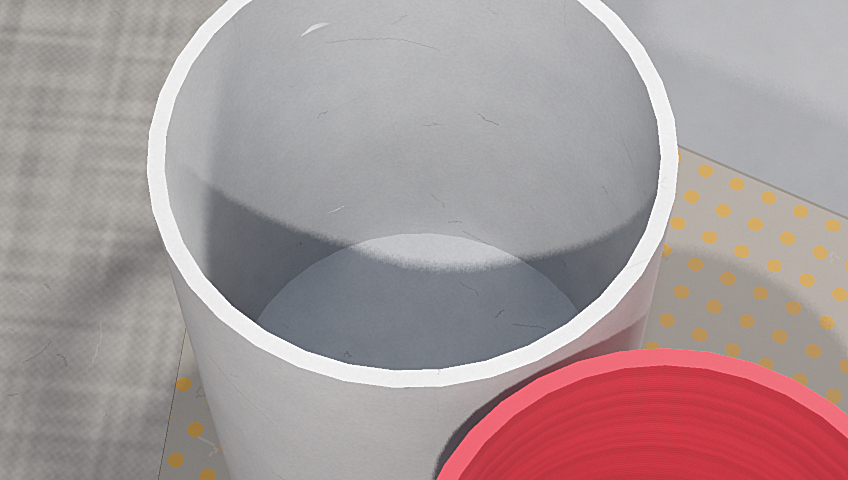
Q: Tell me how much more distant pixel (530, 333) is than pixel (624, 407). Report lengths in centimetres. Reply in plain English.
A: Taking pixel (624, 407) as the reference, pixel (530, 333) is farther away by 11.3 centimeters.
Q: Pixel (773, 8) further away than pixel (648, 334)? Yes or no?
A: Yes
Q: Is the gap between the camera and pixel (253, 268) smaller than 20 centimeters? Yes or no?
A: No
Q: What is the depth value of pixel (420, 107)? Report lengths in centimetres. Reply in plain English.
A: From the viewpoint of this photo, pixel (420, 107) is 37.3 centimeters away.
